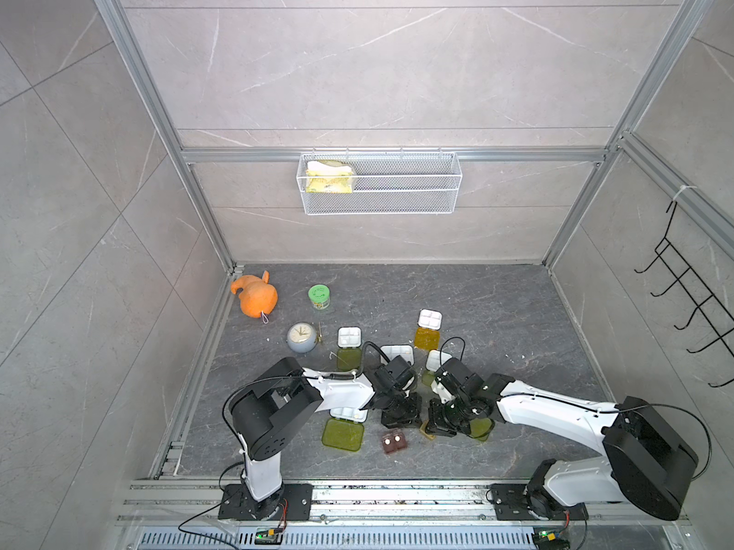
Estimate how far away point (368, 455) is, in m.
0.818
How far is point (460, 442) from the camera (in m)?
0.838
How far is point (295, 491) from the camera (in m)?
0.770
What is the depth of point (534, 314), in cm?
108.9
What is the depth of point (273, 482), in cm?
62.6
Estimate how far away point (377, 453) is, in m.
0.822
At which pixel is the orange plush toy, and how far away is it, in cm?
(258, 297), 103.0 cm
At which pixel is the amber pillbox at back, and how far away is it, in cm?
(427, 335), 104.0 cm
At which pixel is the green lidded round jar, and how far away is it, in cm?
(319, 294), 107.8 cm
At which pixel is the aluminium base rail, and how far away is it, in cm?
(439, 507), 74.6 cm
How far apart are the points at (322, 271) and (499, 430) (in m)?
0.752
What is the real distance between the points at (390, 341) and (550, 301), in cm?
56.6
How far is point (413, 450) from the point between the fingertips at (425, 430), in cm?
5.7
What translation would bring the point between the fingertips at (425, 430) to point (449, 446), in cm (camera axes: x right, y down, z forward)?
5.9, 4.2, 0.5
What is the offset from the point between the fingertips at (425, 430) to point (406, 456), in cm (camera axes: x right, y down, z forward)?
-4.9, 5.8, -0.8
